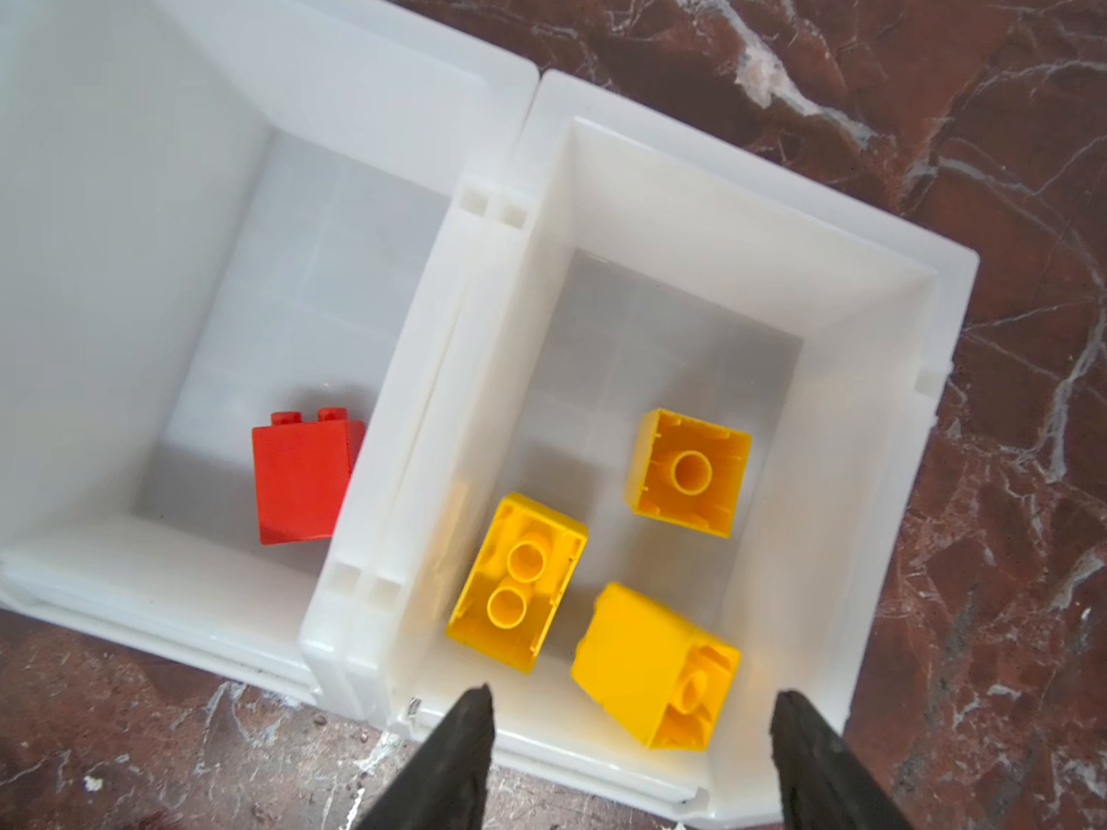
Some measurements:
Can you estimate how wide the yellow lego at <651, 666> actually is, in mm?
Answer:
51 mm
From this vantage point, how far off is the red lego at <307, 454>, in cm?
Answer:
17.1 cm
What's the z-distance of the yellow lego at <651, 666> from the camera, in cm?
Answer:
16.0 cm
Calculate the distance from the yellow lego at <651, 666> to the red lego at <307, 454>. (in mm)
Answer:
135 mm
